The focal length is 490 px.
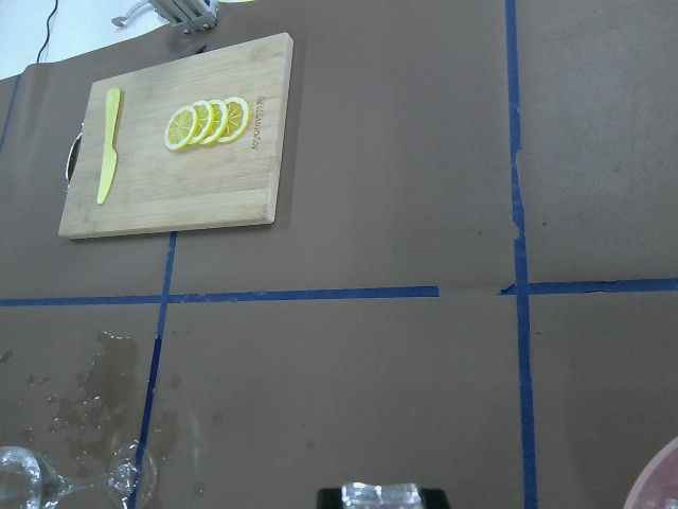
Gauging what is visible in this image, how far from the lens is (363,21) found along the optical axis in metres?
0.573

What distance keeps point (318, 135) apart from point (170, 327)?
277 mm

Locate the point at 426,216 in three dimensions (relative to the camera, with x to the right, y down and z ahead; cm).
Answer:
(8.4, -3.5, 47.7)

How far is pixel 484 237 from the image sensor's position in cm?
44.9

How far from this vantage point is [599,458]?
0.368m

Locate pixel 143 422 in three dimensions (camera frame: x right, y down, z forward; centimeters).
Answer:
(-21.7, 18.7, 54.0)

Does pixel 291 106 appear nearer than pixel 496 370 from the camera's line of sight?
No

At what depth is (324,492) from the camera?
158mm

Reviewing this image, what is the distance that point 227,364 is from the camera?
1.701 feet

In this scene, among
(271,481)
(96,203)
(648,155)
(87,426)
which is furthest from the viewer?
(96,203)

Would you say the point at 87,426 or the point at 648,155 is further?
the point at 87,426

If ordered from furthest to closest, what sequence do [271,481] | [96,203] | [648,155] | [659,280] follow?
[96,203] → [271,481] → [648,155] → [659,280]

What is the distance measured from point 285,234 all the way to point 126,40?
45.4 centimetres

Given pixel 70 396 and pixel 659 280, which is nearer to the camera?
pixel 659 280

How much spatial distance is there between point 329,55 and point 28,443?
1.963 ft

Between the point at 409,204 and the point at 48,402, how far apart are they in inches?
19.83

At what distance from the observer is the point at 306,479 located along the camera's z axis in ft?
1.480

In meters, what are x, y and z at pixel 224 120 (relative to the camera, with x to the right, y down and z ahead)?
(-0.138, -0.158, 0.583)

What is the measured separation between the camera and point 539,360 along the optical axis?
0.403m

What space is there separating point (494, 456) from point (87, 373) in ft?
1.552

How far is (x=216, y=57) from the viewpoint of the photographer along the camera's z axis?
630 millimetres

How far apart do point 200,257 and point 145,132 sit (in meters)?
0.202

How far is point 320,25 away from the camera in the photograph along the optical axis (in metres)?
0.598
